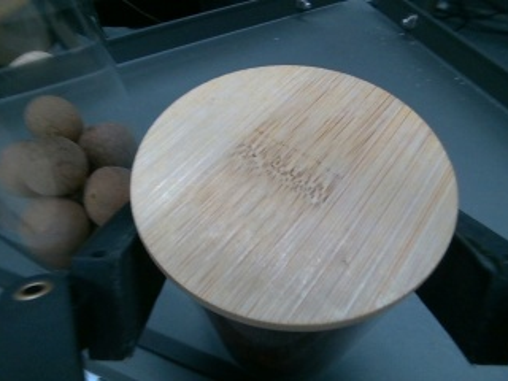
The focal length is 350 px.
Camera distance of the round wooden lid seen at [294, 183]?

About 7.1cm.

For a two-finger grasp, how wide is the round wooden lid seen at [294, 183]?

About 5.6cm.

